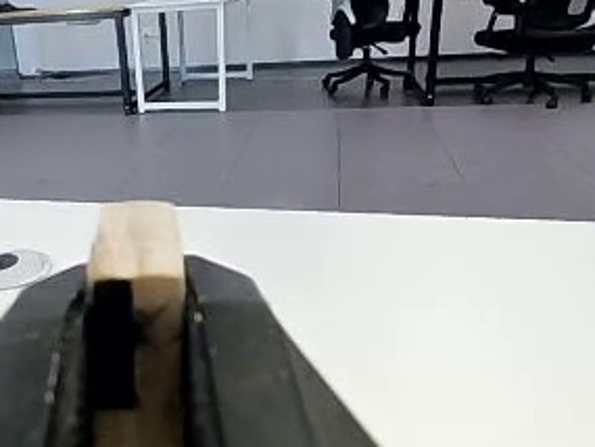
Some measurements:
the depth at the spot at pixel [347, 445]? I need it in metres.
0.064 metres
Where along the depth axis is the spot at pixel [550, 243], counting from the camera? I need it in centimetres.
39.1 centimetres
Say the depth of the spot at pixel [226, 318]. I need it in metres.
0.074 metres
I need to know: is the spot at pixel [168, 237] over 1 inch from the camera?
Yep
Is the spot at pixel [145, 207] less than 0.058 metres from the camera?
Nope
